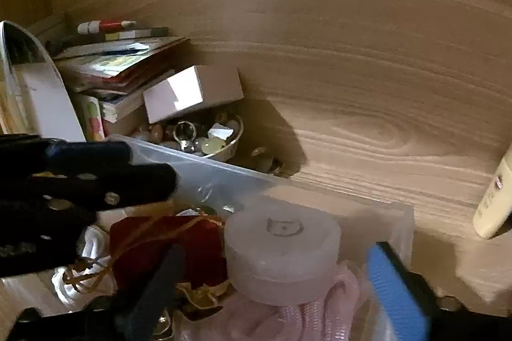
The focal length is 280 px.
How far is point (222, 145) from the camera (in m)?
0.24
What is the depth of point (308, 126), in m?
0.28
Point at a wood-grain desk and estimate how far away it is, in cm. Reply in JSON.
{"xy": [392, 98], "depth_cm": 23.4}
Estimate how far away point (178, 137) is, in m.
0.25
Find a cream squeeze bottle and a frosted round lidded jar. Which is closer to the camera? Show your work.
Cream squeeze bottle: at (504, 189), depth ≈ 18.8 cm
Frosted round lidded jar: at (282, 249), depth ≈ 13.5 cm
Comparison: 13.5 < 18.8
Answer: frosted round lidded jar
